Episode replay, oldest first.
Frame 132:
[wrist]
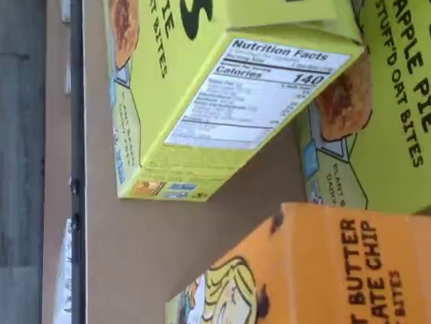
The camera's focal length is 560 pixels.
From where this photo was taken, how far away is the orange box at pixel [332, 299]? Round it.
Roughly 14 centimetres from the viewpoint.
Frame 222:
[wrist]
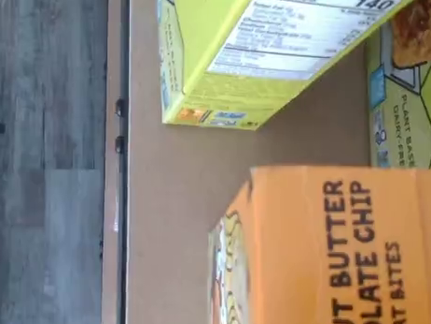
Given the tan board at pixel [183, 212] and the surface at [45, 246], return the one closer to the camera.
That's the tan board at pixel [183, 212].
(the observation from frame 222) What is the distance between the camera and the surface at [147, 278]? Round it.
Maybe 26 centimetres.
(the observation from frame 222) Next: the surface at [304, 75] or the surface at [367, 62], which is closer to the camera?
the surface at [304, 75]
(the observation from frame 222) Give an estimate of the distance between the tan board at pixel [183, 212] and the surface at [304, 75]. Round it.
9 centimetres or so.
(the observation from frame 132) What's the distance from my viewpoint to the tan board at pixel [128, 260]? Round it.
28 centimetres, roughly.
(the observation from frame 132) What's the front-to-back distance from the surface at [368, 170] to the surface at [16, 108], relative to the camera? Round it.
Looks like 80 centimetres.
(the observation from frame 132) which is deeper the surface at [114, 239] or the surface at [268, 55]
I'd go with the surface at [114, 239].
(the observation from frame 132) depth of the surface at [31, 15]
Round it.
The camera is 117 centimetres from the surface at [31, 15].
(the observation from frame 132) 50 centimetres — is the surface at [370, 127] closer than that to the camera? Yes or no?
yes
